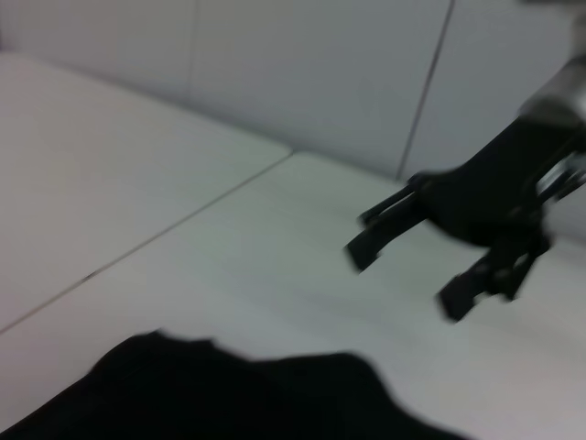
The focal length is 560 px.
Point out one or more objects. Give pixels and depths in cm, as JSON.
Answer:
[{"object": "black shirt", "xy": [230, 395], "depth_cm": 39.4}]

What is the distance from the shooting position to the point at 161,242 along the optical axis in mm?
567

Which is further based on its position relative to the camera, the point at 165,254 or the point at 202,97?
the point at 202,97

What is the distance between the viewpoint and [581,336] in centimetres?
56.8

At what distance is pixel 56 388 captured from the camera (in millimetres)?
379

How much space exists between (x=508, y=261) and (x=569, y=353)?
245 mm

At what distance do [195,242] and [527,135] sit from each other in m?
0.335

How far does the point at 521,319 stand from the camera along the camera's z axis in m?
0.575

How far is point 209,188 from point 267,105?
262 millimetres

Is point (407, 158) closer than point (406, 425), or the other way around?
point (406, 425)

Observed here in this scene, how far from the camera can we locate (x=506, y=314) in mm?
576

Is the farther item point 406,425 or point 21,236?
point 21,236

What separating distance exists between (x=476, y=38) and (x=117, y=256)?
1.811 feet

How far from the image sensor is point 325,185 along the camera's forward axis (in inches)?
30.88

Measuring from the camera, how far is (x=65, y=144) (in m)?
0.725

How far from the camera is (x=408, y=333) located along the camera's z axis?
0.516 meters

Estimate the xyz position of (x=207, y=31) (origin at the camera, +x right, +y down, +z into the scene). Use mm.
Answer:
(-126, -306, 896)

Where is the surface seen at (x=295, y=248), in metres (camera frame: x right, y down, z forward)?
(0.009, 0.028, 0.611)
